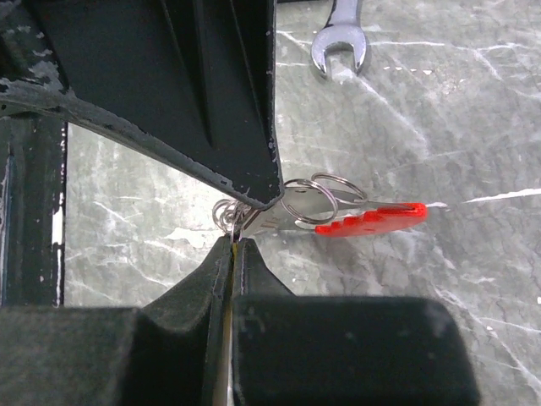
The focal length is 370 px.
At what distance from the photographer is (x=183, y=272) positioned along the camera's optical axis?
294mm

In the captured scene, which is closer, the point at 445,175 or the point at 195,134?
the point at 195,134

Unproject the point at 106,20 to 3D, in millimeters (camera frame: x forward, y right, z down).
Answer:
(80, -37, -41)

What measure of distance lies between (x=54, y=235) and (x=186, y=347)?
33.7 cm

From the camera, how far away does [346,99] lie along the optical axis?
0.290 metres

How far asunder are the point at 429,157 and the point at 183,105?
219mm

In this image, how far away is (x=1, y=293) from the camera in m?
0.322

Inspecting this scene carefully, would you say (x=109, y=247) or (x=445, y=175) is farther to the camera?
(x=109, y=247)

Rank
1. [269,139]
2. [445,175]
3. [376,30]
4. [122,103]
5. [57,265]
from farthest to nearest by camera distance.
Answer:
[57,265] > [376,30] > [445,175] > [269,139] > [122,103]

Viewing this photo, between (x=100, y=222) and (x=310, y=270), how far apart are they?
189 millimetres

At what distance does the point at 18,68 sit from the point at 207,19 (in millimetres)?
49

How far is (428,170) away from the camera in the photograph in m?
0.268

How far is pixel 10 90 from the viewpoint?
0.206ft

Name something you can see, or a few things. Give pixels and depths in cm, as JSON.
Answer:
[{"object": "silvery key", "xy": [292, 211], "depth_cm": 14.6}, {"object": "red strip", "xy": [371, 218], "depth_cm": 15.6}, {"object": "silver wrench", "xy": [341, 41], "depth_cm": 29.1}]

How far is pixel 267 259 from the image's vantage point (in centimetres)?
28.1

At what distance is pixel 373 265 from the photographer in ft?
0.870

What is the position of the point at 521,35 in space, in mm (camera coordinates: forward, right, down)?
(271, 181, -121)

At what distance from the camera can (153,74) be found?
0.300ft
